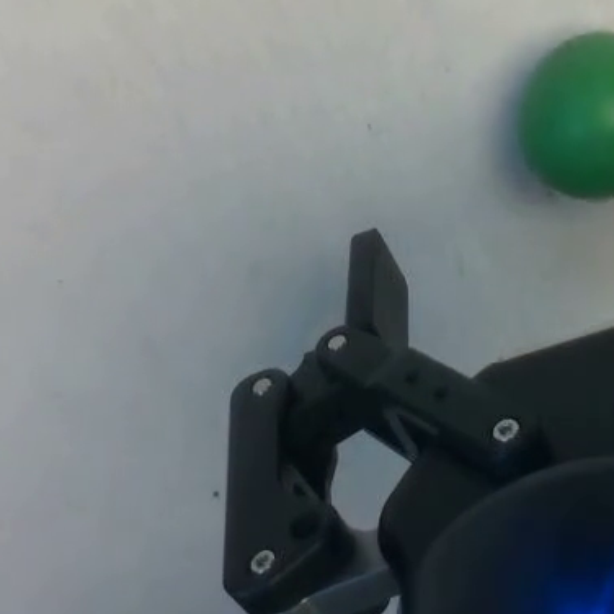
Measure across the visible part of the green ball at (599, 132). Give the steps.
True span ≈ 4.2 cm
Opposite edges: (599, 33), (599, 196)
Apparent span = 196 − 33 = 163 px
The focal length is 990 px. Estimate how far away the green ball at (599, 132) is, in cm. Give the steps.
Depth = focal length × true span / apparent span = 990 × 4.2 / 163 = 25.5 cm
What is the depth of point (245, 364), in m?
0.341
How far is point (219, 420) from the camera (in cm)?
35.3
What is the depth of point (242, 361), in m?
0.340
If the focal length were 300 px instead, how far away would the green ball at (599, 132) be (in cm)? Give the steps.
Depth = focal length × true span / apparent span = 300 × 4.2 / 163 = 7.7 cm
